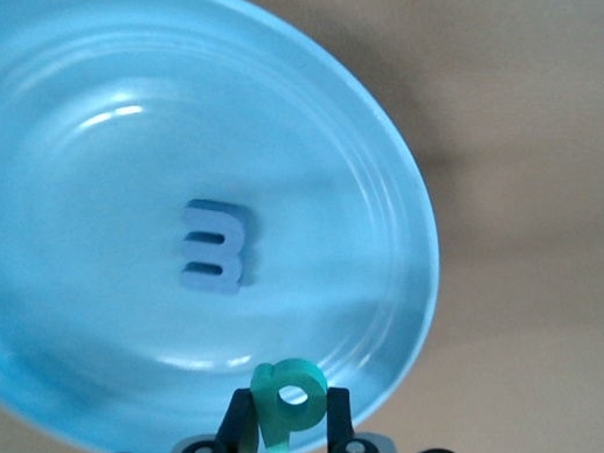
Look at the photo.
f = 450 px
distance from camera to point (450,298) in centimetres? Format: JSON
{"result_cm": 18.6}

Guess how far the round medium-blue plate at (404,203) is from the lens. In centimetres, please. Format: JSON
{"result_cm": 15.0}

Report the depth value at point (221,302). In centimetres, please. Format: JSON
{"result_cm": 18.8}

